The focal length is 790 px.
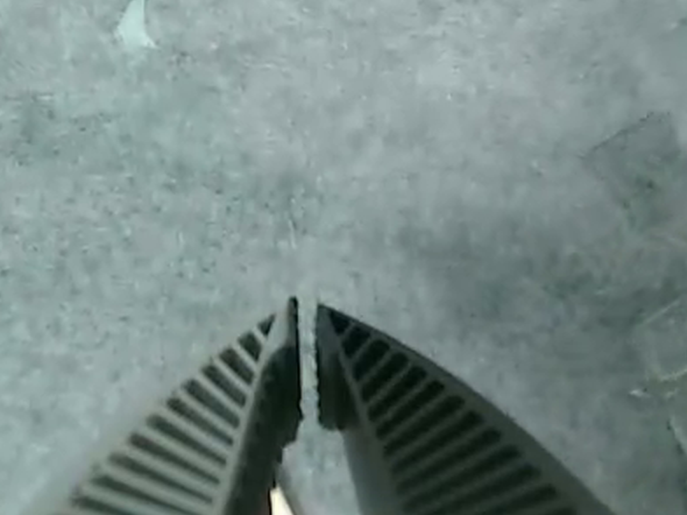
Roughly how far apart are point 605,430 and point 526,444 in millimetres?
119

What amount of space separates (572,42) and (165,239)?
12.4cm

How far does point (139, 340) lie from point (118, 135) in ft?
0.183

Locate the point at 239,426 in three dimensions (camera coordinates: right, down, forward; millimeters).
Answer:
(-13, 21, 101)

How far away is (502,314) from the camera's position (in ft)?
0.682

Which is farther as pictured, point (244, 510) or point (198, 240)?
point (198, 240)

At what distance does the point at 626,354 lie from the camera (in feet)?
0.674

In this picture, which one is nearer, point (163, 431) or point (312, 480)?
point (163, 431)

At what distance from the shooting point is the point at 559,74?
215mm

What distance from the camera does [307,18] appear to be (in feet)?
0.718

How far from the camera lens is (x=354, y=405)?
0.354ft

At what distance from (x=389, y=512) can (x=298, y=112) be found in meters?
0.144

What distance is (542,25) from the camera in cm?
21.7

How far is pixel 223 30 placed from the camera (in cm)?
21.9

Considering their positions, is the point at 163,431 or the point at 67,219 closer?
the point at 163,431

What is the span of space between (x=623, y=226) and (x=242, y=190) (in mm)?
102

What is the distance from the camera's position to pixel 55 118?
0.217 m

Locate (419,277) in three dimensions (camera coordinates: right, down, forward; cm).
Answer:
(2.0, 0.5, 21.0)

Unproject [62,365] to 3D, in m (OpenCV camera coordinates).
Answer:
(-0.072, 0.027, 0.209)

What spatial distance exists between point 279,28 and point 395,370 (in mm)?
134

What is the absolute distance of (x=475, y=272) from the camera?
20.9cm
